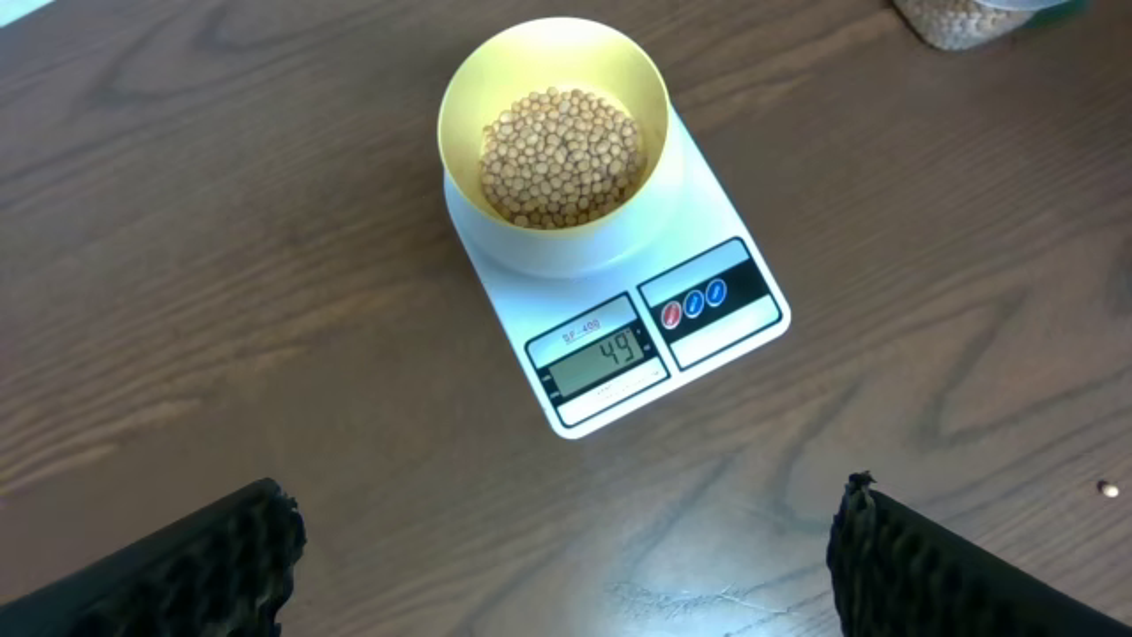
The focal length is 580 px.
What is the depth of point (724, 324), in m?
0.327
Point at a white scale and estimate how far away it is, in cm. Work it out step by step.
Pixel: (619, 333)
Endpoints: (506, 332), (737, 216)
Size in pixels = sqrt((737 - 506)^2 + (332 - 216)^2) = 258 px
Real size: about 14.9 cm
Depth = focal length * real size / size in pixels = 580 * 14.9 / 258 = 33.5 cm
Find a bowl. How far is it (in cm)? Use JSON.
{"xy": [568, 53], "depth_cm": 31.5}
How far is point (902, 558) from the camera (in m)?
0.081
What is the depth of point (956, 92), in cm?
36.1
